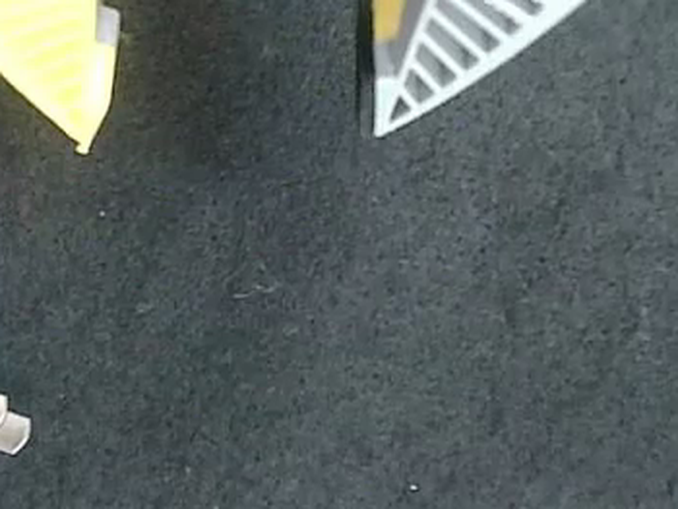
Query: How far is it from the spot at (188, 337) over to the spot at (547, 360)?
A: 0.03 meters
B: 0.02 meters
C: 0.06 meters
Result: C
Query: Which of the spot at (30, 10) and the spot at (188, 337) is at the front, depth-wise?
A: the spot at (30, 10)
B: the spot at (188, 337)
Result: A
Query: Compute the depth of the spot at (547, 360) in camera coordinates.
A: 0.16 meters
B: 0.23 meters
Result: A
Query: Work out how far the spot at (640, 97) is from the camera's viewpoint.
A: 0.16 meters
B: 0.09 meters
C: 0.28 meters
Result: A
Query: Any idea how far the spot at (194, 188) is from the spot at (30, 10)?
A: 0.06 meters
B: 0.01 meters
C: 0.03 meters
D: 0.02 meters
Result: A
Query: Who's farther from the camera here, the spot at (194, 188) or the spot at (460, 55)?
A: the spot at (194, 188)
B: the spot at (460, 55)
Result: A
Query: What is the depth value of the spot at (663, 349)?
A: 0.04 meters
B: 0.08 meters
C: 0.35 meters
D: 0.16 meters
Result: D
